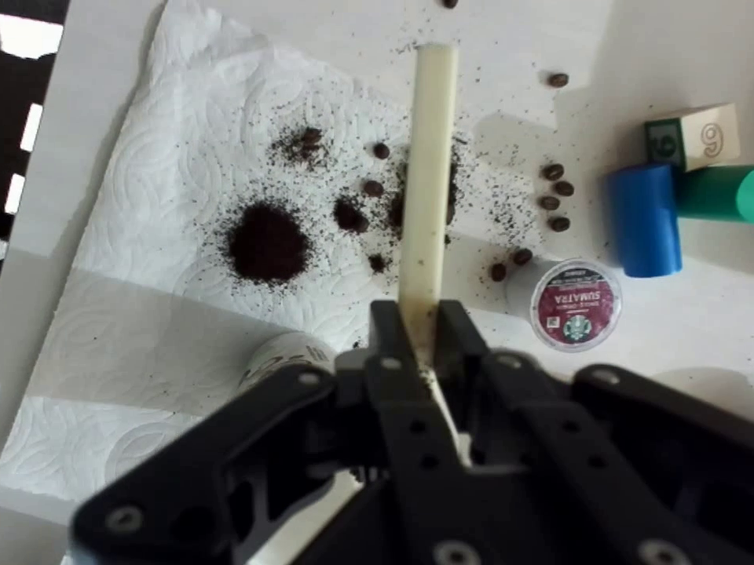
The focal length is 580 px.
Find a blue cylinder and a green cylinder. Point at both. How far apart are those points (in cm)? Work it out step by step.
Blue cylinder: at (642, 195), depth ≈ 31.1 cm
Green cylinder: at (736, 193), depth ≈ 27.9 cm
Offset in the image plane ≈ 2.7 cm
Depth offset = 31.1 - 27.9 = 3.2 cm
Straight-line distance = sqrt(offset in the image plane^2 + depth offset^2) = sqrt(2.7^2 + 3.2^2) = 4.2 cm
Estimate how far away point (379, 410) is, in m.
0.10
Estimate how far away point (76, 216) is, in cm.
31.0
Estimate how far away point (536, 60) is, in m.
0.32
